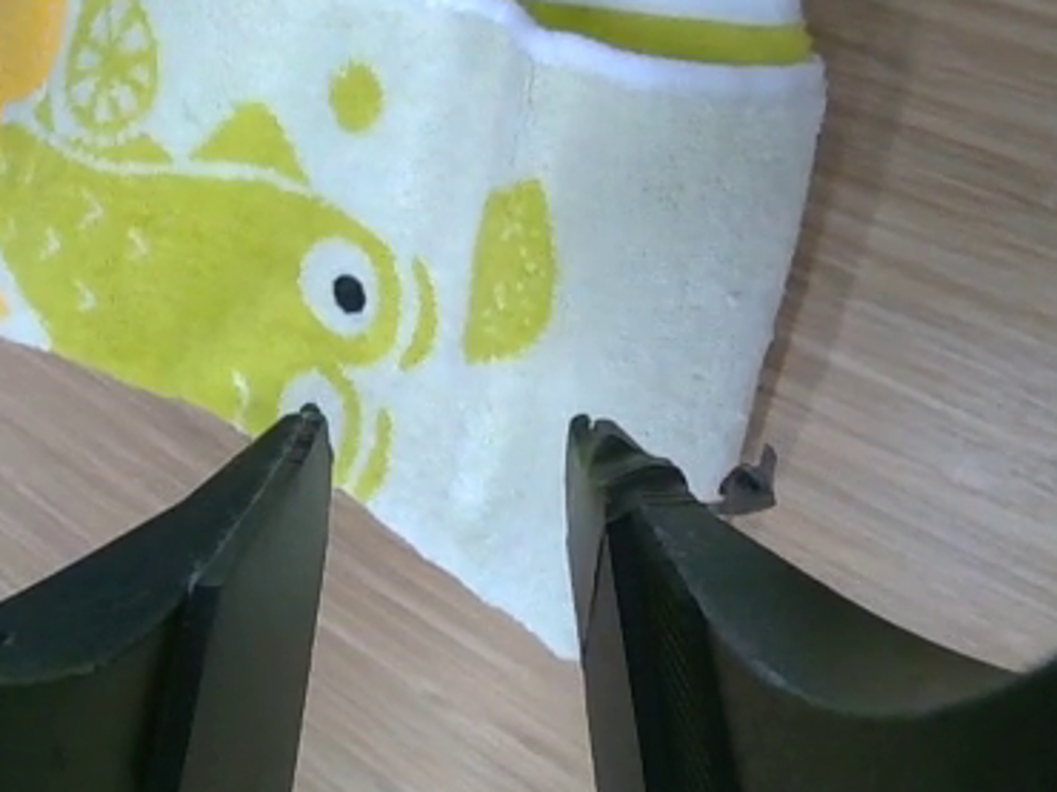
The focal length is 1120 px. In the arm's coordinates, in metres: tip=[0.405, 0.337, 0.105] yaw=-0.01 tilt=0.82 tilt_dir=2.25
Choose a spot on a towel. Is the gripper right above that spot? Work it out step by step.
Towel: at (444, 178)
Going straight down, the gripper lands at: (631, 337)
Error right in the picture ~ -0.049 m
Error up in the picture ~ 0.022 m
Picture right, in the arm's axes = (cos(yaw), sin(yaw)) = (cos(-0.01), sin(-0.01)) = (1.000, -0.010)
Picture up, in the arm's axes = (-sin(yaw), cos(yaw)) = (0.010, 1.000)
Move = error right * picture right + error up * picture up = -0.049 * (1.000, -0.010) + 0.022 * (0.010, 1.000) = (-0.049, 0.022) m
Goal = tip + move = (0.405, 0.337) + (-0.049, 0.022) = (0.356, 0.359) m
Distance to move = sqrt((-0.049)**2 + 0.022**2) = 0.054 m
Lined up (within 0.02 m)? 0.054 >= 0.02, so no
